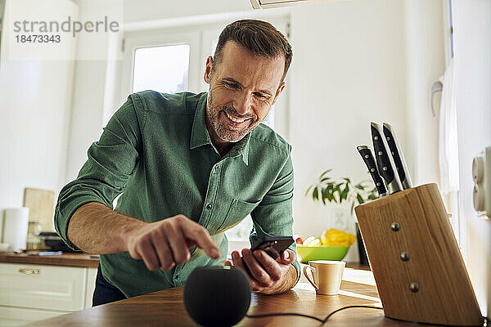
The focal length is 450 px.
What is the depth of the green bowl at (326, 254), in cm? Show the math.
Opposite edges: (296, 251), (348, 251)
Real span: about 24.4 cm
Apparent span = 348 - 296 = 52 px
Depth = focal length * real span / apparent span = 450 * 24.4 / 52 = 211.2 cm
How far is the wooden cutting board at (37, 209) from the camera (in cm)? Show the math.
Opposite edges: (41, 188), (41, 230)
Real span: about 28.1 cm
Apparent span = 230 - 188 = 42 px
Depth = focal length * real span / apparent span = 450 * 28.1 / 42 = 301.1 cm
